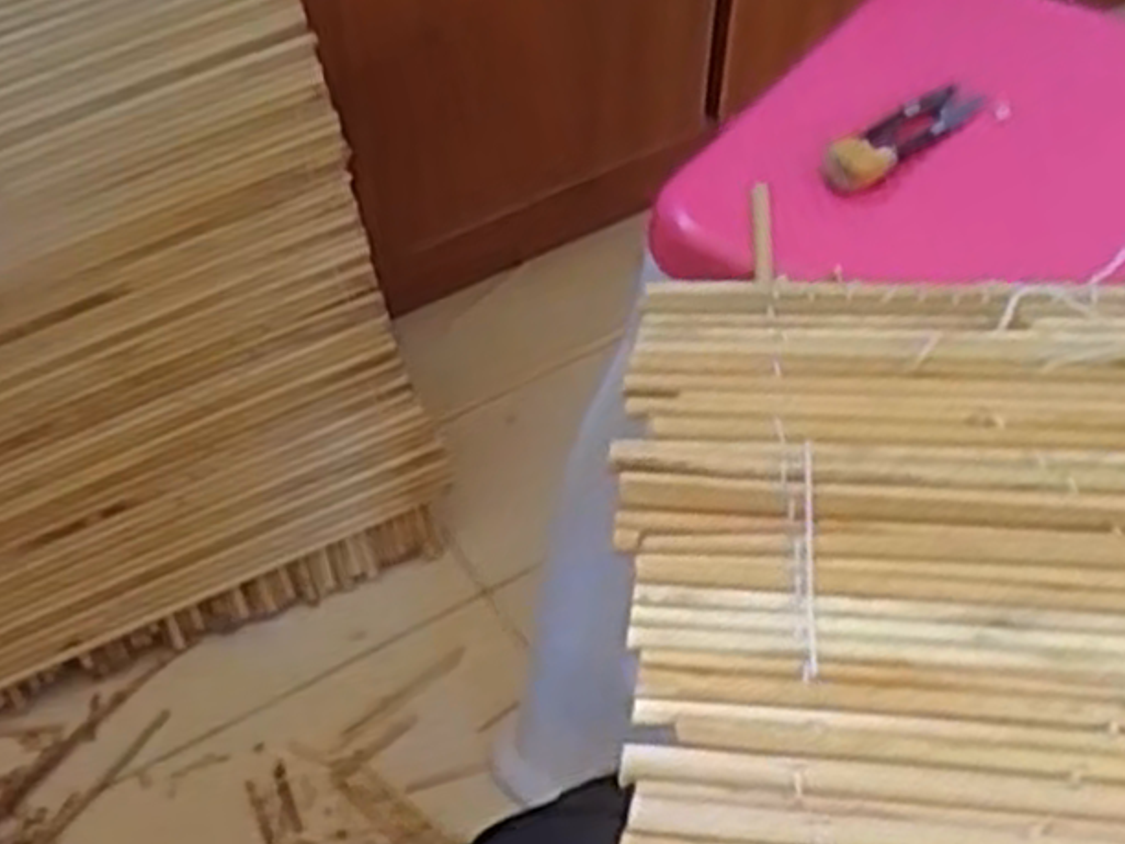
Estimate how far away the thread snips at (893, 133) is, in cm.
55.8
